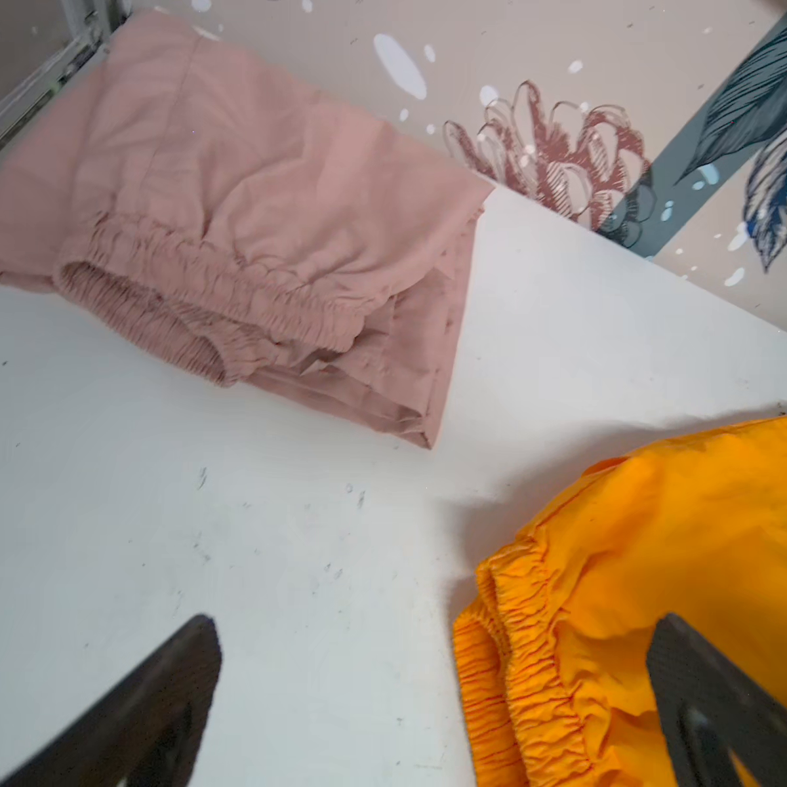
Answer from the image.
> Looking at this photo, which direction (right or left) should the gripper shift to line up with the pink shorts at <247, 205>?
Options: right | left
left
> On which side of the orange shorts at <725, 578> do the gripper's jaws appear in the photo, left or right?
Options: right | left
left
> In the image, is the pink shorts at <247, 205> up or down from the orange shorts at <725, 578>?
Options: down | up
up
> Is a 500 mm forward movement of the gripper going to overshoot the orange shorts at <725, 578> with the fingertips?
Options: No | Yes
Yes
